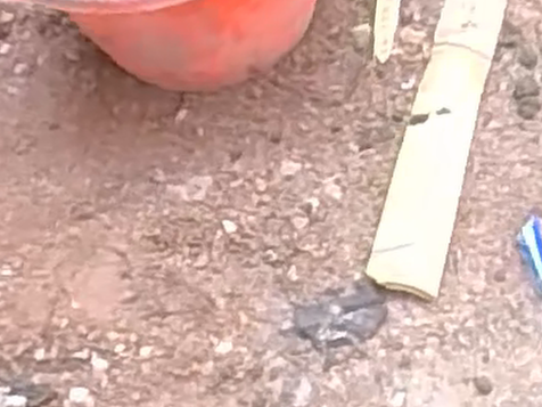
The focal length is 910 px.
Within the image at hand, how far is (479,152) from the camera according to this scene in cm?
55.7

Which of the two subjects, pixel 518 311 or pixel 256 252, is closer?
pixel 518 311

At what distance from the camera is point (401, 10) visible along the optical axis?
2.075 feet

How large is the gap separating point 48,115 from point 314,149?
0.607 feet

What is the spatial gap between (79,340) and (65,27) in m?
0.253

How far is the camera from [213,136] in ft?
1.979

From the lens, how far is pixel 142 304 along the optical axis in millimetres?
541

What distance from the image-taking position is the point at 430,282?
514 millimetres

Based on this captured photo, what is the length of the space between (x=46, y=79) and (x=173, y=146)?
11.8cm

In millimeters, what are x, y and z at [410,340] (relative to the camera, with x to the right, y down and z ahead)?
(77, 76, 498)

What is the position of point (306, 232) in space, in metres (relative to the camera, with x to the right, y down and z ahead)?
(0.022, 0.017, 0.545)

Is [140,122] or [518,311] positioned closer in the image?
[518,311]

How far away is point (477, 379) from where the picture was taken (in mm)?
483

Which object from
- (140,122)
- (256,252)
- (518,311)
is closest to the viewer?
(518,311)

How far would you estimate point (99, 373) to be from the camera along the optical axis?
1.710 feet

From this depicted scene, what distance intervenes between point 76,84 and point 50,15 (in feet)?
0.235

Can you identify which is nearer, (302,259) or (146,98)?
(302,259)

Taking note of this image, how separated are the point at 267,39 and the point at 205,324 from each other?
18.6 centimetres

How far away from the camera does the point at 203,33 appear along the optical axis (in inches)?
21.36

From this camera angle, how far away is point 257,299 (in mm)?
541

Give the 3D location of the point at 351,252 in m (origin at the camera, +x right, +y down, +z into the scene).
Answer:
(0.048, 0.029, 0.539)

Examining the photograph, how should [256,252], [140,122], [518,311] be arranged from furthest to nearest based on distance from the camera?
[140,122], [256,252], [518,311]

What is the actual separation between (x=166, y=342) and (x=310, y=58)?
214 mm
